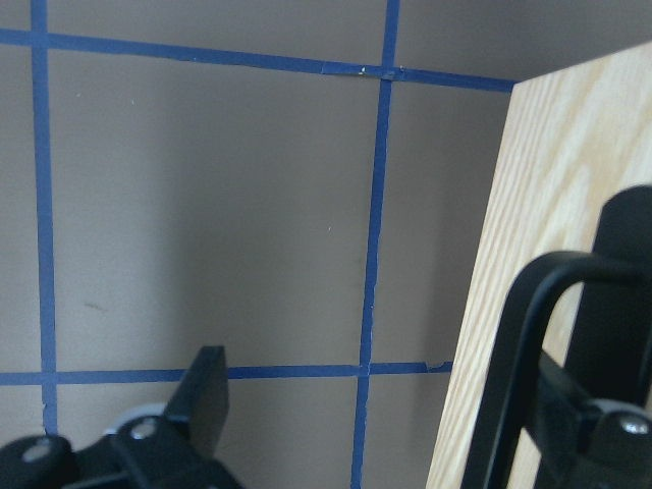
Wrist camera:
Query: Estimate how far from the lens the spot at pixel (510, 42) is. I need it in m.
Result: 0.375 meters
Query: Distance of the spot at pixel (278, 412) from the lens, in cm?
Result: 38.7 centimeters
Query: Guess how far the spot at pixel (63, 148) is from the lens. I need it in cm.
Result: 32.9 centimeters
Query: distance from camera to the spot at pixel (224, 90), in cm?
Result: 34.2 centimeters
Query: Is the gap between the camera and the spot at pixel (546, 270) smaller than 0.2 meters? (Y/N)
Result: Y
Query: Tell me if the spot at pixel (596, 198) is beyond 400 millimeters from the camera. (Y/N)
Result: N
